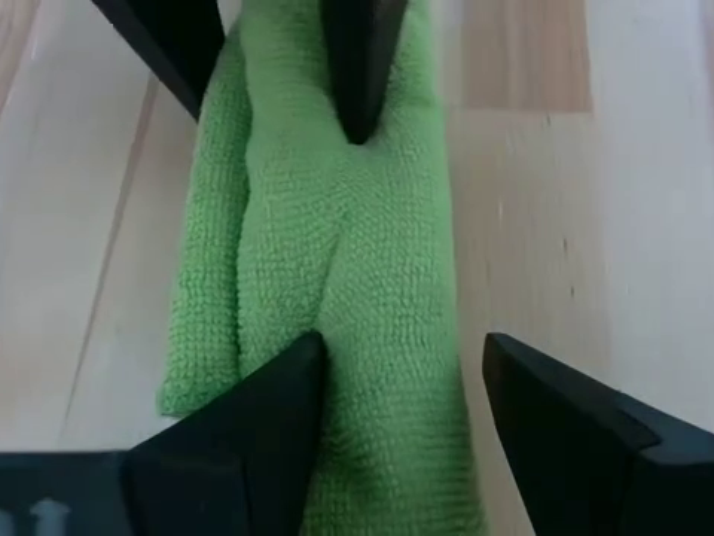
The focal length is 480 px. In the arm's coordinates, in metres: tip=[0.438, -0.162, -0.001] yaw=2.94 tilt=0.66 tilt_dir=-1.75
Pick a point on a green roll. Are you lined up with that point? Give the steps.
Green roll: at (344, 283)
Going straight down, the gripper lands at: (399, 357)
Offset right in the picture ≈ -0.012 m
Offset up in the picture ≈ 0.013 m
Picture right, in the arm's axes = (cos(yaw), sin(yaw)) = (cos(2.94), sin(2.94)) = (-0.980, 0.200)
Picture up, in the arm's axes = (-sin(yaw), cos(yaw)) = (-0.200, -0.980)
Move = offset right · picture right + offset up · picture up = -0.012 · (-0.980, 0.200) + 0.013 · (-0.200, -0.980) = (0.009, -0.015) m
Target = tip + move = (0.438, -0.162) + (0.009, -0.015) = (0.447, -0.177) m
Length of the move = √(0.009² + (-0.015)²) = 0.017 m
Lined up (within 0.02 m)? 0.017 < 0.02, so yes
